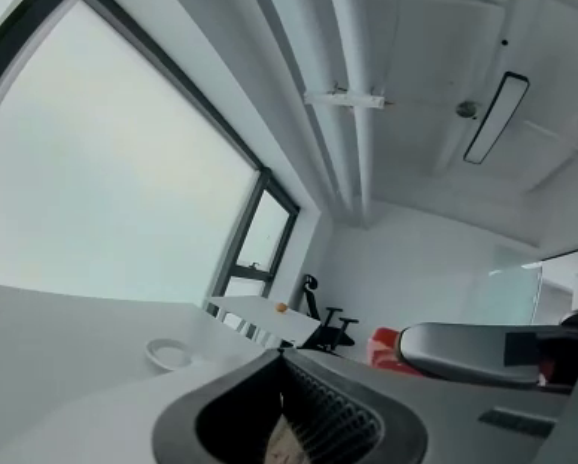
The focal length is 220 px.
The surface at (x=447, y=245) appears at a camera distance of 2958 millimetres.
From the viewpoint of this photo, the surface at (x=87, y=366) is 300 millimetres away.
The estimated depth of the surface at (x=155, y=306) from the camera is 745 millimetres.
